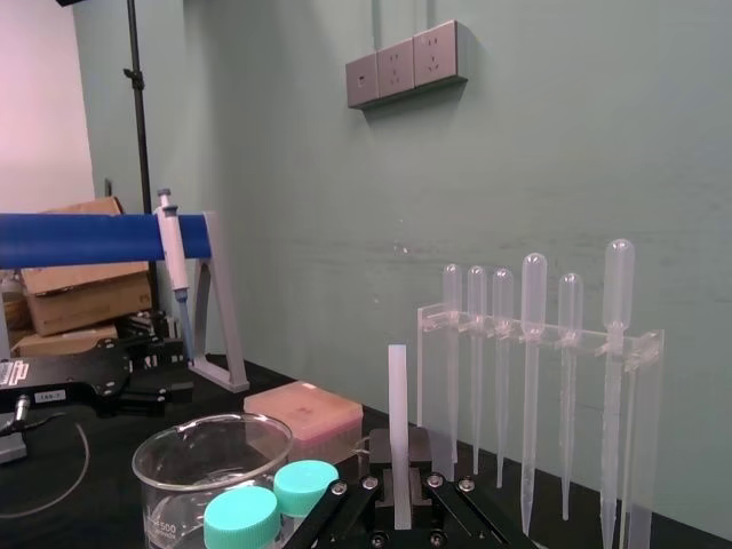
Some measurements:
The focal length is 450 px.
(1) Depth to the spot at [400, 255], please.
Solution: 0.907m
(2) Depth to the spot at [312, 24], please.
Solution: 1.012m
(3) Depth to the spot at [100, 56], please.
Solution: 2.132m
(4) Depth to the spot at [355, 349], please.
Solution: 1.036m
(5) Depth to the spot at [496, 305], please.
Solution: 0.304m
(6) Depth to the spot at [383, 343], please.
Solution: 0.969m
